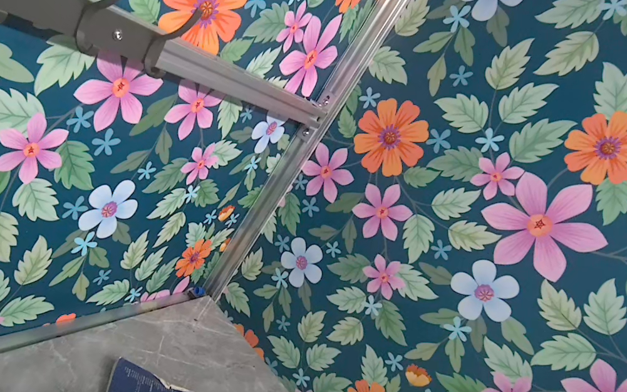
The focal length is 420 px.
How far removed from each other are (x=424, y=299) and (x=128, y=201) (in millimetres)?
489

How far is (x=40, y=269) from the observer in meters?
0.475

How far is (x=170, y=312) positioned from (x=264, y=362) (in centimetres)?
19.7

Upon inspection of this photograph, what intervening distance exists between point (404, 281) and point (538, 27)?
1.273ft

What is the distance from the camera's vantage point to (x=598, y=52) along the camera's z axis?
63.9 centimetres

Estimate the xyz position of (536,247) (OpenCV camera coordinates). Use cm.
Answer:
(30.5, 7.2, 66.0)

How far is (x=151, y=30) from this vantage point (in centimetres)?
37.6

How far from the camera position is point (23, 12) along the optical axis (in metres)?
0.281

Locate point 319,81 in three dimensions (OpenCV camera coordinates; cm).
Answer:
(0.1, -17.8, 73.8)

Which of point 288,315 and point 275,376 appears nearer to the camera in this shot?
point 275,376

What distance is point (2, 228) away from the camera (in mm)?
404

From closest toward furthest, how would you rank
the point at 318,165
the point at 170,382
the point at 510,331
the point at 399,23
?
the point at 170,382
the point at 510,331
the point at 399,23
the point at 318,165

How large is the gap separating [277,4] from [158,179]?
0.863 feet

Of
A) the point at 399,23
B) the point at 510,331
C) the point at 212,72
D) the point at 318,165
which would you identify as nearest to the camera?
the point at 212,72

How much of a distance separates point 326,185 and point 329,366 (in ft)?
1.034

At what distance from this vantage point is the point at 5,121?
0.351 m

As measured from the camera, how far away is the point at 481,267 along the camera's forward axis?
2.255ft

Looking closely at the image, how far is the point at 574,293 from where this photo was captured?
2.105 ft

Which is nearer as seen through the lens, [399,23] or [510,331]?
[510,331]

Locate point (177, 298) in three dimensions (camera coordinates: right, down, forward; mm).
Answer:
(-271, 191, 783)

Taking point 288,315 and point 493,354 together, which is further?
point 288,315

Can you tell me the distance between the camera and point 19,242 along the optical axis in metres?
0.431

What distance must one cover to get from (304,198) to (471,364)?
0.375m
